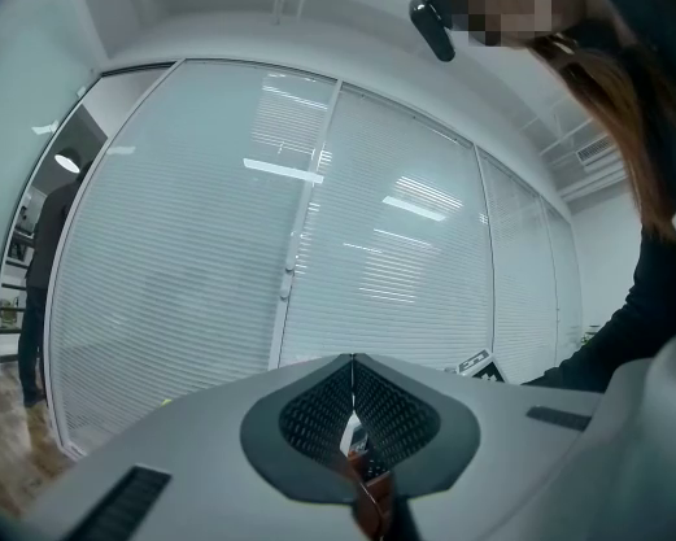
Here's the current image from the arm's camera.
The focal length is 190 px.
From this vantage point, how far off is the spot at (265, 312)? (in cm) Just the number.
67.4
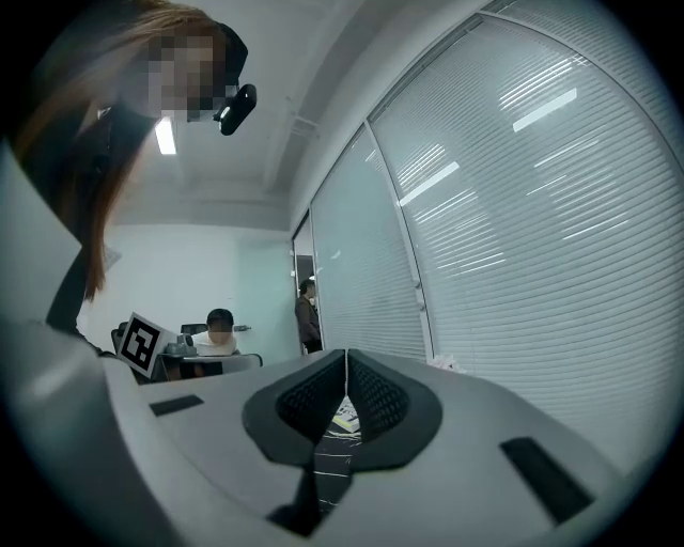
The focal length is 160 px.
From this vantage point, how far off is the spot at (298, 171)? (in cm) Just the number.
230.9
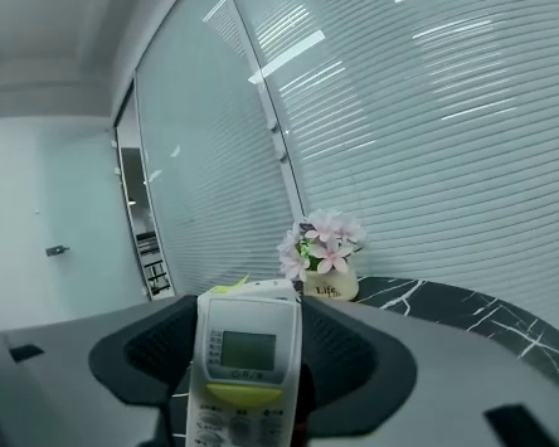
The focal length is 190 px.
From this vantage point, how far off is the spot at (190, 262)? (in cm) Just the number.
103.0
